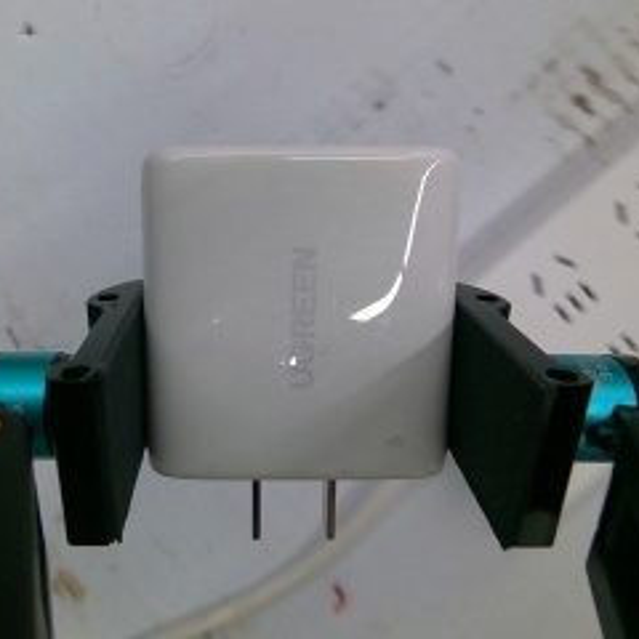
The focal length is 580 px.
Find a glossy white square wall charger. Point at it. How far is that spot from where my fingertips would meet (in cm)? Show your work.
Where the fingertips would meet: at (289, 358), depth ≈ 11.4 cm
Glossy white square wall charger: at (299, 235), depth ≈ 9.1 cm
Ahead = object depth − fingertip depth = 9.1 − 11.4 = -2.3 cm
Right of the fingertips ≈ 0.0 cm
Down from the fingertips ≈ -2.1 cm
Distance = √(ahead² + right² + down²) = √((-2.3)² + 0.0² + (-2.1)²) = 3.1 cm
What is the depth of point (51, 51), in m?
0.239
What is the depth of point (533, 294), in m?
0.215
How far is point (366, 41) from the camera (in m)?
0.244
